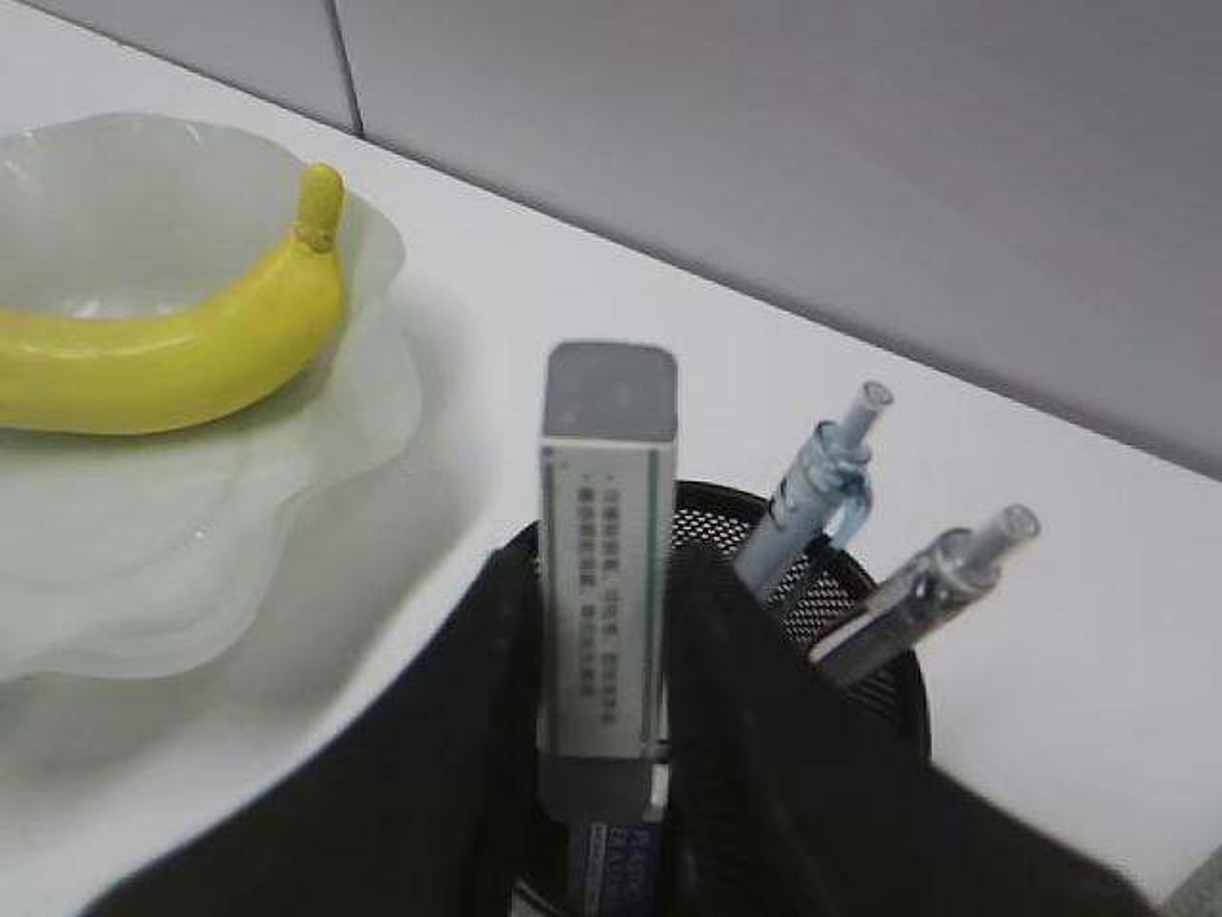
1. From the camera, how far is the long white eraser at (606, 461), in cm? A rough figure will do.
The camera is 11 centimetres from the long white eraser at (606, 461).
